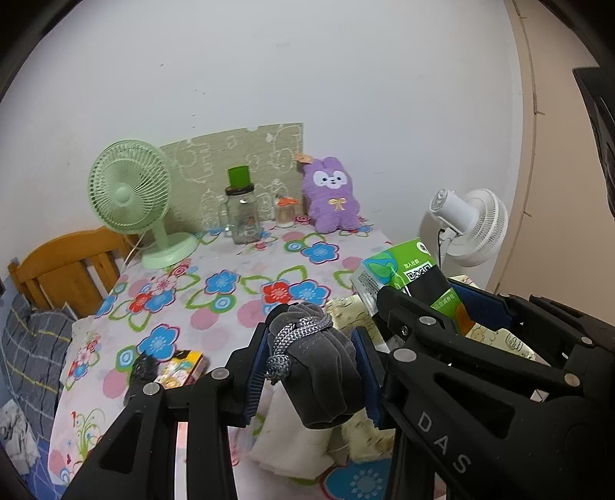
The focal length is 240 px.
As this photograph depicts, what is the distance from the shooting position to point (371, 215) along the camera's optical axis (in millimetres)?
775

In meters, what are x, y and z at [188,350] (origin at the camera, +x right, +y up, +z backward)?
(-0.166, -0.112, -0.278)

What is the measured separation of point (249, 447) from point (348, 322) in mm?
180

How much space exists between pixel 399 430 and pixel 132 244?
796 mm

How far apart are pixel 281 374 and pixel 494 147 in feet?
3.869

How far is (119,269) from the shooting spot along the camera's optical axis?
25.54 inches

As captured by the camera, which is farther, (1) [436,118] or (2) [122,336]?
(1) [436,118]

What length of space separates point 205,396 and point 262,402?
21.8cm

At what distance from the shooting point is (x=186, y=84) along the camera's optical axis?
0.428 meters

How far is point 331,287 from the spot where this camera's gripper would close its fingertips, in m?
0.291

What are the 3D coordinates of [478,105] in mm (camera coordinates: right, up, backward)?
(673, 652, -588)

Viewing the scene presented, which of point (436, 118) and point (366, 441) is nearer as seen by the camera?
point (366, 441)

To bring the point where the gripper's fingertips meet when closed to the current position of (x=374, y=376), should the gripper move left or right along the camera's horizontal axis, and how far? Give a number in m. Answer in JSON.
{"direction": "right", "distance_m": 0.023}

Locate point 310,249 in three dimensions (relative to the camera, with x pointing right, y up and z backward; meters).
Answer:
(0.001, 0.044, -0.537)

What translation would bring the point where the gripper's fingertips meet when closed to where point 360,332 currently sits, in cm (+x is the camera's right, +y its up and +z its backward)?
(2.3, 0.6, 2.8)

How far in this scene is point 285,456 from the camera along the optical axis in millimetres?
172

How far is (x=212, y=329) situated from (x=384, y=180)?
2.190 ft

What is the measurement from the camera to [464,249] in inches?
25.66

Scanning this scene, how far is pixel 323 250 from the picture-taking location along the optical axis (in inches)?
20.73

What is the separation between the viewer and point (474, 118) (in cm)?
62.2

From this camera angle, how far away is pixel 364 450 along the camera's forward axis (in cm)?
12.8

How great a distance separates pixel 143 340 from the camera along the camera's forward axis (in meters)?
0.315

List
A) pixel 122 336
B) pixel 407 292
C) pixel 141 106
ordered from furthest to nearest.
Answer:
pixel 141 106 > pixel 122 336 > pixel 407 292

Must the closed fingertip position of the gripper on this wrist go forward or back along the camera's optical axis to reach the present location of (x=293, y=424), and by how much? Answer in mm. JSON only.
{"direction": "forward", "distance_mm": 74}

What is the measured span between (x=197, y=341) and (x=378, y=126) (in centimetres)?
72.9

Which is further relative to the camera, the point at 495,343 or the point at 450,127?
the point at 450,127

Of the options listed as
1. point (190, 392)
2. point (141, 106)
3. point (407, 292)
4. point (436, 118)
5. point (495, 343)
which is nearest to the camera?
point (190, 392)
